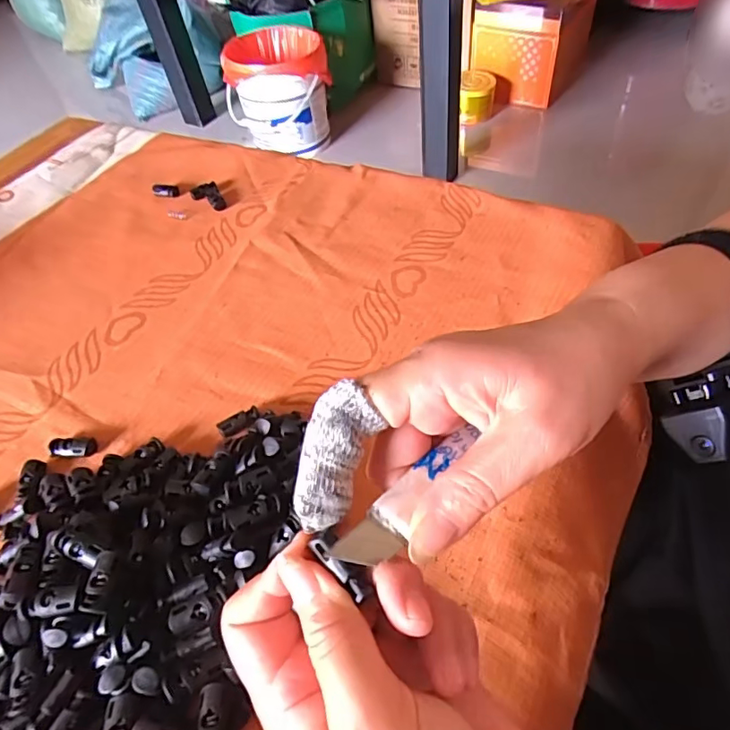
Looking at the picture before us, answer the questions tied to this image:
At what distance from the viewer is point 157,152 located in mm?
583

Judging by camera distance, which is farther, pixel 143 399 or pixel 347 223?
pixel 347 223

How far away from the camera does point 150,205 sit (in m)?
0.526

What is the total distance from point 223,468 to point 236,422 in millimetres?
44

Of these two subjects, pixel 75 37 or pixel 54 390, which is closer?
pixel 54 390

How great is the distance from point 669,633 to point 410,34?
1759 mm

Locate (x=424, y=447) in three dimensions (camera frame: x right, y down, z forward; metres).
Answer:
(0.023, 0.032, 0.196)

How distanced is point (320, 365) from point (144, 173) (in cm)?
34.0

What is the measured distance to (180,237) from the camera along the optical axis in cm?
48.6

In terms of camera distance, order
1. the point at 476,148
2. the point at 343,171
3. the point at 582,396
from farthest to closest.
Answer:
1. the point at 476,148
2. the point at 343,171
3. the point at 582,396

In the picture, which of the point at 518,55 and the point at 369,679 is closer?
the point at 369,679

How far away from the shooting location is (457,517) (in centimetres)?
17.0

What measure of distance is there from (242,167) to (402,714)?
1.726ft

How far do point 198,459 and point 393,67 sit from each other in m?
1.713

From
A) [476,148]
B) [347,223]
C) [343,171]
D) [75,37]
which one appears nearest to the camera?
[347,223]

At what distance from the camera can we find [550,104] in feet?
5.421

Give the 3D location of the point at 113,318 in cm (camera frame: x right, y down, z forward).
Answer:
(-20.1, -3.7, 42.7)

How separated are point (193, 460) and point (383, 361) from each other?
0.461 feet

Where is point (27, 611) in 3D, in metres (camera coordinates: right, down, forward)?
(-0.159, 0.117, 0.250)

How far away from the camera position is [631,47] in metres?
1.763

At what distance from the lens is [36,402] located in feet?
1.239

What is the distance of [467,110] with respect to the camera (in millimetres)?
1540

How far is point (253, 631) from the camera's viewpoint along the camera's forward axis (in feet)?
0.576
